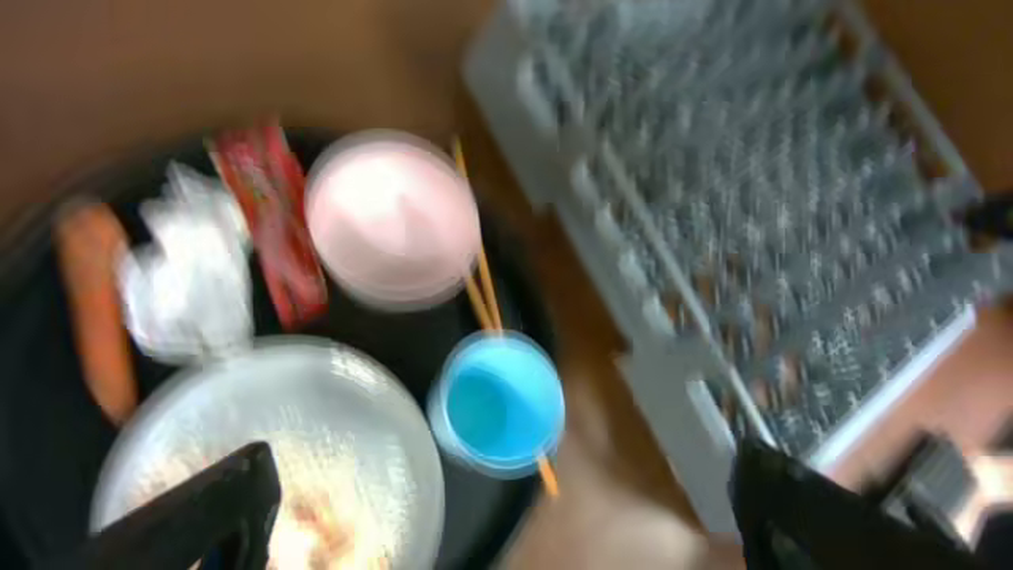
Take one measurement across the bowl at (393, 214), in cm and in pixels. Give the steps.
Actual span ≈ 12.1 cm
Opposite edges: (316, 250), (471, 189)
Span in the image = √((471 − 316)² + (250 − 189)²) = 167 px
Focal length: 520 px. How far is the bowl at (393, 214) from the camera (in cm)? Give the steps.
Depth = focal length × actual span ÷ span in the image = 520 × 12.1 ÷ 167 = 37.7 cm
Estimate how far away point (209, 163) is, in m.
0.366
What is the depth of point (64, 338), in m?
0.305
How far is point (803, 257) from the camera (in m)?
0.540
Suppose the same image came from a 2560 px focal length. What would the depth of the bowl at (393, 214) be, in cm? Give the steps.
Depth = focal length × actual span ÷ span in the image = 2560 × 12.1 ÷ 167 = 185.5 cm
